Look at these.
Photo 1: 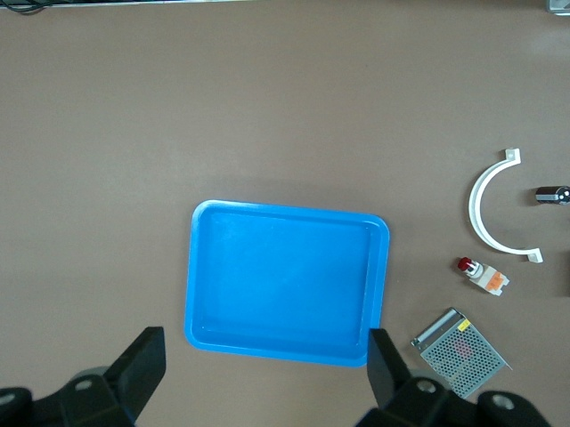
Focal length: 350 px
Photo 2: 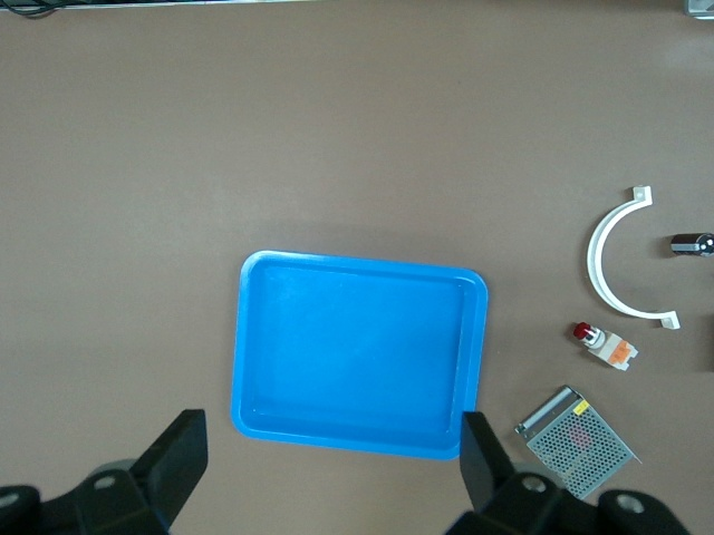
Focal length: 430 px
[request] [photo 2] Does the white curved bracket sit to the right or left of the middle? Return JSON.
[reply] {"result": "right"}
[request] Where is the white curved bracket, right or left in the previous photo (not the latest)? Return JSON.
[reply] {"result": "right"}
